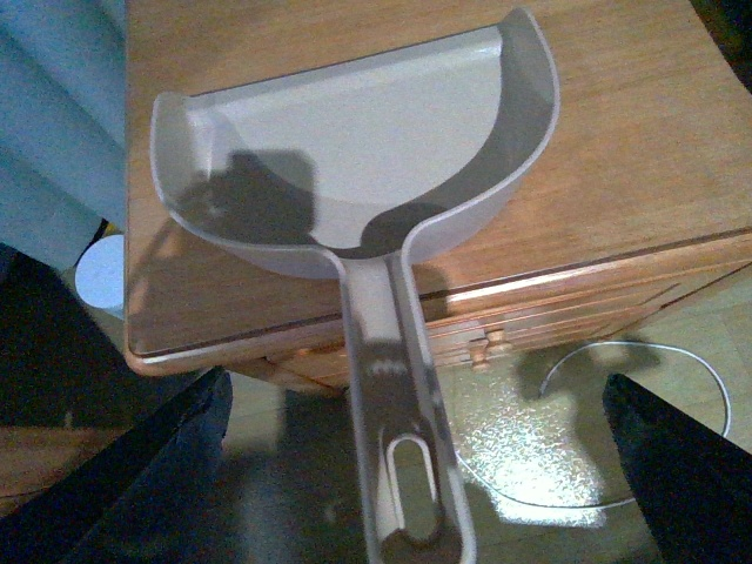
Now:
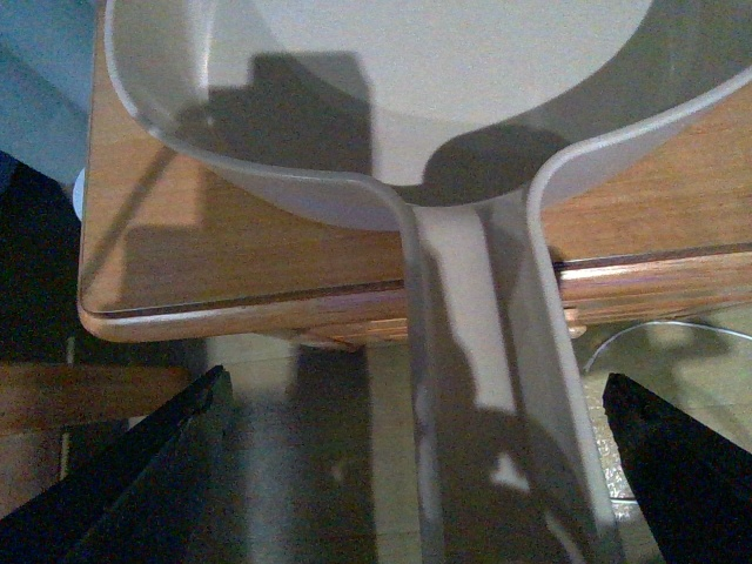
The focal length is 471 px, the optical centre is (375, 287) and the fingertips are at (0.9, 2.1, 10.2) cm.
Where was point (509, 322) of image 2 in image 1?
[401, 325]
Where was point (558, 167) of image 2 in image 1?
[418, 232]
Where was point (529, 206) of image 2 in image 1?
[402, 258]
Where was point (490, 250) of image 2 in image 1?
[391, 284]
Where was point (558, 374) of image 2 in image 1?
[420, 352]
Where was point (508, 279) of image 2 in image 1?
[400, 301]
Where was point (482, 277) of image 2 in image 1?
[386, 300]
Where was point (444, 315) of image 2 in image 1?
[363, 326]
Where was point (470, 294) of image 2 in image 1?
[380, 310]
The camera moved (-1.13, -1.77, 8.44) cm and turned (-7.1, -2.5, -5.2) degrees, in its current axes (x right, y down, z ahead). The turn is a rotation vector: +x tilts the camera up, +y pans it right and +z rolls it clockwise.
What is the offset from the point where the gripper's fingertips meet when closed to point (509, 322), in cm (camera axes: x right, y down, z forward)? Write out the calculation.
In image 1: (401, 325)
Lens distortion: small
Without the rotation = (401, 325) rotated by (7.1, 2.5, 5.2) degrees = (421, 270)
Parallax in x = 421 − 509 = -88 px
Pixels from centre = 421 − 375 = 46 px
Depth = (focal length × move right − pixels from centre × move ahead) / parallax = (471 × (-1.13) − 46 × 8.44) / (-88) = (-532.23 − 388.24) / (-88) = -920.47 / (-88) = 10.5 cm
Right of the camera = (x − centre x) × depth / focal length = (509 − 375) × 10.5 / 471 = 3.0 cm
Down from the camera = (y − centre y) × depth / focal length = (322 − 287) × 10.5 / 471 = 0.8 cm
From the fingertips = (right, down, depth) − fingertips = (3.0, 0.8, 10.5) − (0.9, 2.1, 10.2) = (2.1, -1.3, 0.3) cm
If I closed now, would that point be between the fingertips? maybe
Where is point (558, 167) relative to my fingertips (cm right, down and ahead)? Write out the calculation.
In image 1: (418, 232)
Lens distortion: small
Without the rotation = (418, 232) rotated by (7.1, 2.5, 5.2) degrees = (448, 177)
Parallax in x = 448 − 558 = -110 px
Pixels from centre = 448 − 375 = 73 px
Depth = (focal length × move right − pixels from centre × move ahead) / parallax = (471 × (-1.13) − 73 × 8.44) / (-110) = (-532.23 − 616.12) / (-110) = -1148.35 / (-110) = 10.4 cm
Right of the camera = (x − centre x) × depth / focal length = (558 − 375) × 10.4 / 471 = 4.0 cm
Down from the camera = (y − centre y) × depth / focal length = (167 − 287) × 10.4 / 471 = -2.6 cm
From the fingertips = (right, down, depth) − fingertips = (4.0, -2.6, 10.4) − (0.9, 2.1, 10.2) = (3.1, -4.7, 0.2) cm
If I closed now, would that point be between the fingertips? no
